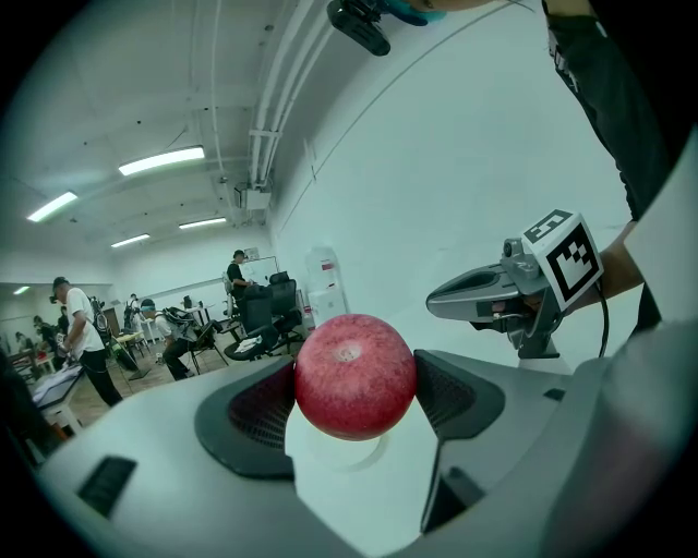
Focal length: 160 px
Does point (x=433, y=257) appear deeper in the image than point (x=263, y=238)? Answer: no
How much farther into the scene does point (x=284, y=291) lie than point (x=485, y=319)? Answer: roughly 2.26 metres
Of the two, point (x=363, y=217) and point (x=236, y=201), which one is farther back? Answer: point (x=236, y=201)
